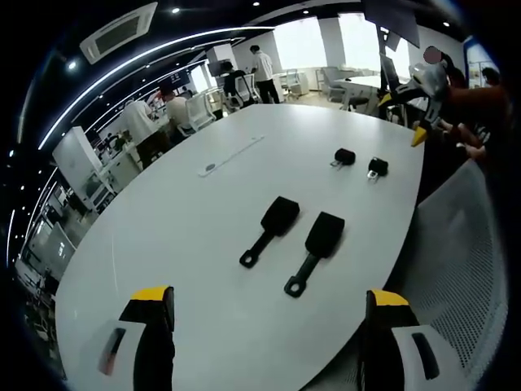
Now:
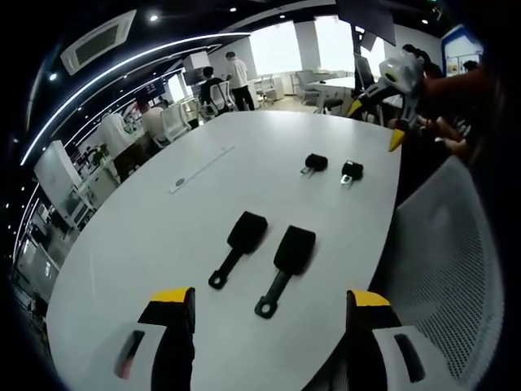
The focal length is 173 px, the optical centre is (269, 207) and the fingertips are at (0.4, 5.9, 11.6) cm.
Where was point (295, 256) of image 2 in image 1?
[324, 240]
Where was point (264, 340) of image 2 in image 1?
[289, 319]
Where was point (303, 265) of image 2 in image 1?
[331, 249]
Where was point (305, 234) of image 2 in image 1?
[335, 220]
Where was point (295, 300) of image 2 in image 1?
[322, 281]
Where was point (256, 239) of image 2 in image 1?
[288, 222]
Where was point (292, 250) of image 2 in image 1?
[322, 235]
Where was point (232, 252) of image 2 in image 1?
[264, 233]
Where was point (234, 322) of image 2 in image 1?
[263, 301]
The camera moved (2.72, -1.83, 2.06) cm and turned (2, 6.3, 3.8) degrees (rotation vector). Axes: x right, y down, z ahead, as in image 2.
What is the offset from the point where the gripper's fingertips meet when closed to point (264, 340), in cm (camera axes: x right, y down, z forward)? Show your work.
Same point in image 1: (289, 319)
Lens distortion: too large to triangulate
Depth ≈ 20.1 cm
Right of the camera ≈ -0.7 cm
Down from the camera ≈ 19.6 cm
Offset = (right, down, depth) − fingertips = (-0.7, 19.6, 20.1) − (0.4, 5.9, 11.6) = (-1.1, 13.7, 8.5) cm
Between the fingers? no
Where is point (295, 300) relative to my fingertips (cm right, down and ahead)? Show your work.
Same point in image 1: (322, 281)
Lens distortion: too large to triangulate
Depth ≈ 23.8 cm
Right of the camera ≈ 4.0 cm
Down from the camera ≈ 14.3 cm
Offset = (right, down, depth) − fingertips = (4.0, 14.3, 23.8) − (0.4, 5.9, 11.6) = (3.6, 8.4, 12.2) cm
Between the fingers? no
